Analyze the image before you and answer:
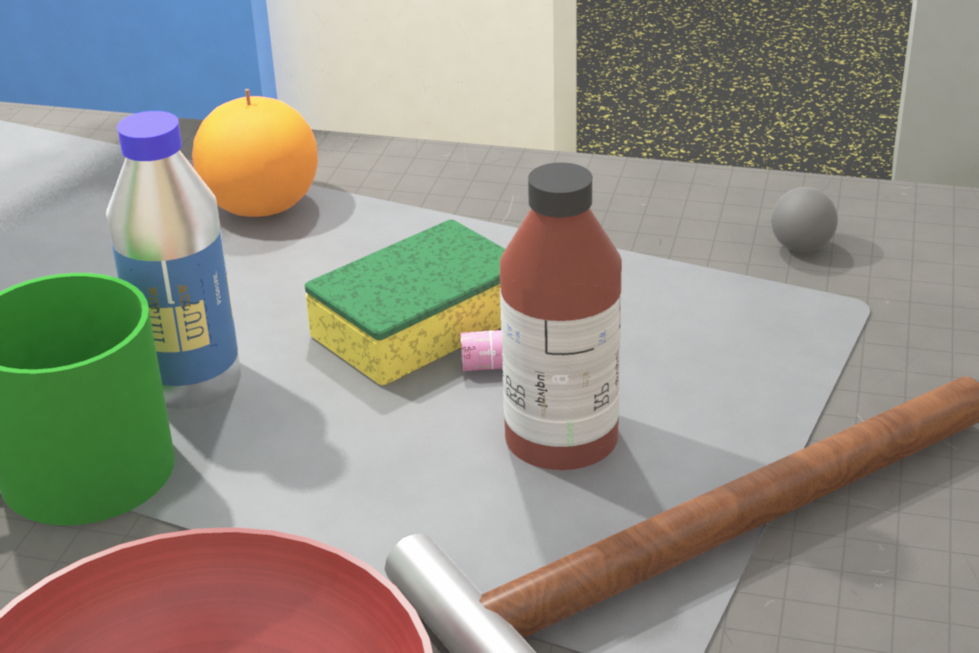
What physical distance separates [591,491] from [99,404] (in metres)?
0.24

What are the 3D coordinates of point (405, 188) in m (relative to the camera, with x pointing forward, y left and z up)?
(1.038, 0.056, 0.092)

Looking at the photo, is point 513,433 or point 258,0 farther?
point 258,0

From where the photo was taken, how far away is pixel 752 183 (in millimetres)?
1030

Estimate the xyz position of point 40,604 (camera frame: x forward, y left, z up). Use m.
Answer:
(0.648, 0.187, -0.116)

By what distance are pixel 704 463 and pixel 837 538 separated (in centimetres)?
8.0

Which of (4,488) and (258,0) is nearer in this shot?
(4,488)

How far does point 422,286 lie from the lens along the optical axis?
0.86 meters

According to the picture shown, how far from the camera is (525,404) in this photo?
2.516 ft

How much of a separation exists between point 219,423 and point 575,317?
0.21m

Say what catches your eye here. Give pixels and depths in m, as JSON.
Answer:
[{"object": "bottle", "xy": [561, 326], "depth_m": 0.734}, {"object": "ball", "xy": [804, 219], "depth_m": 0.928}]

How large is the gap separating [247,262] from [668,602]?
0.38 m

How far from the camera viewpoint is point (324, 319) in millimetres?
865

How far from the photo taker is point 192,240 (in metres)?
0.79

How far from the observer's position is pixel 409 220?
999 mm

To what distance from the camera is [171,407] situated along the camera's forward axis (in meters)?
0.83

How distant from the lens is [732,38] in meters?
3.02

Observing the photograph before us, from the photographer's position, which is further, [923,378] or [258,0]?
[258,0]
